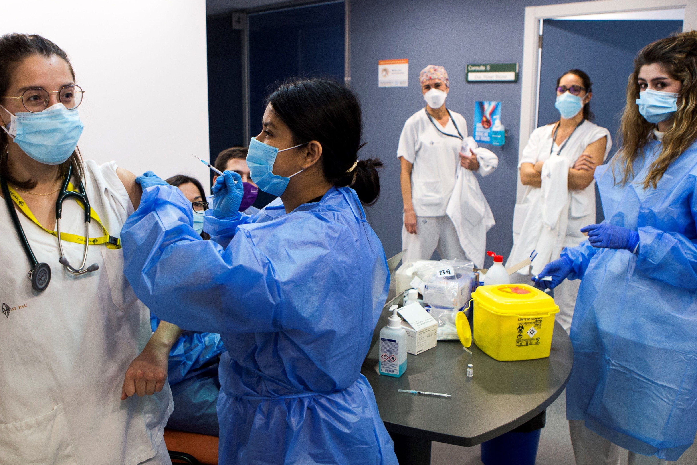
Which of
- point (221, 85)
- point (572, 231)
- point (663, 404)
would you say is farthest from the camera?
point (221, 85)

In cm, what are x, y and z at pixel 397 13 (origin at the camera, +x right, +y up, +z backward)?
(40, 183, -487)

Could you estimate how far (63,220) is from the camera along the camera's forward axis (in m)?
1.14

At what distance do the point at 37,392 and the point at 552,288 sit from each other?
5.99 feet

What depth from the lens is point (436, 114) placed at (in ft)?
13.1

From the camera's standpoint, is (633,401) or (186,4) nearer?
(633,401)

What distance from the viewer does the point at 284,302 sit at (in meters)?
1.04

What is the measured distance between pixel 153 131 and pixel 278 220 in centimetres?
281

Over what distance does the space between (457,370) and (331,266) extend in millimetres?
762

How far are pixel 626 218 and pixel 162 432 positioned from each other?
1.55 meters

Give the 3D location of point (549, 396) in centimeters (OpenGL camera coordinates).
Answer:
(51, -42, -155)

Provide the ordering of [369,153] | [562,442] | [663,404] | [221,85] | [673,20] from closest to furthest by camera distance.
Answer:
[663,404] < [562,442] < [673,20] < [369,153] < [221,85]

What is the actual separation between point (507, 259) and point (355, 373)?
364cm

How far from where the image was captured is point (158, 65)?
3646mm

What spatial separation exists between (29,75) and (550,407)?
2.94 meters

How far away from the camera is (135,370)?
1179mm

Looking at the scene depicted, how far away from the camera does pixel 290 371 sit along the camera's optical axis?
3.72 ft

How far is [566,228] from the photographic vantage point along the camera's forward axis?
3.38 metres

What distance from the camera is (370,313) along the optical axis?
1234 mm

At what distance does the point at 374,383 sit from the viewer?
5.24 ft

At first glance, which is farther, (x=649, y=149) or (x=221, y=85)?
(x=221, y=85)

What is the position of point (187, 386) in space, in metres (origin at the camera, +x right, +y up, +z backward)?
(-0.49, -0.47, -1.78)

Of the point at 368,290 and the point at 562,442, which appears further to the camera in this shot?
the point at 562,442
